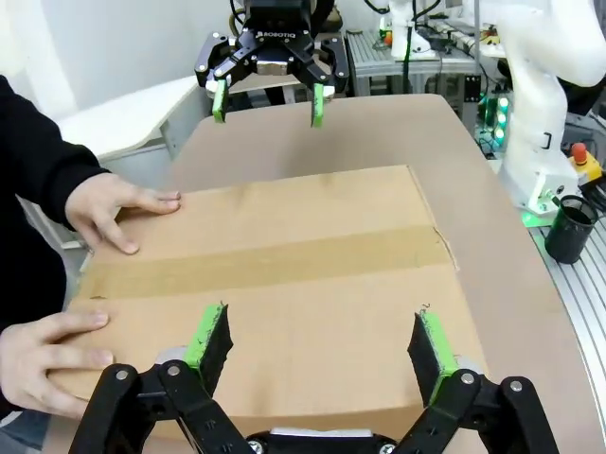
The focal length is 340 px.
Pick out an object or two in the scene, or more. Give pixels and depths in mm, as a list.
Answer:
- box (284, 284): 261 mm
- black cup (572, 227): 458 mm

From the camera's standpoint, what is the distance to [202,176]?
0.61 meters

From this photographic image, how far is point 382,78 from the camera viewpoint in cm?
178.7

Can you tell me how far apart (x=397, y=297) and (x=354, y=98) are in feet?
2.05

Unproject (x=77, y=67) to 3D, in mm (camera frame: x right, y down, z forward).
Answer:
(-1202, -876, 1397)

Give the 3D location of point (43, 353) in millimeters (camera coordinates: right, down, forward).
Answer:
(-220, 103, 218)

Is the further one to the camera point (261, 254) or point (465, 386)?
point (261, 254)

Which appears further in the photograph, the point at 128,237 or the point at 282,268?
the point at 128,237

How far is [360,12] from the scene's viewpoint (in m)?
2.05

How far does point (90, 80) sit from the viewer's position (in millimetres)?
1515

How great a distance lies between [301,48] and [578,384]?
1.418 feet

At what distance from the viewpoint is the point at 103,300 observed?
280 mm

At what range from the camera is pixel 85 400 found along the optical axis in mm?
204

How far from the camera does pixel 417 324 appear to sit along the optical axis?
130mm

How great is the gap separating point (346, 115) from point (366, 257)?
500 millimetres

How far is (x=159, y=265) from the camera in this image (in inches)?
11.85

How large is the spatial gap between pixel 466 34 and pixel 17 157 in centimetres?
198.2

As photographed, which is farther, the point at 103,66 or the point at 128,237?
the point at 103,66
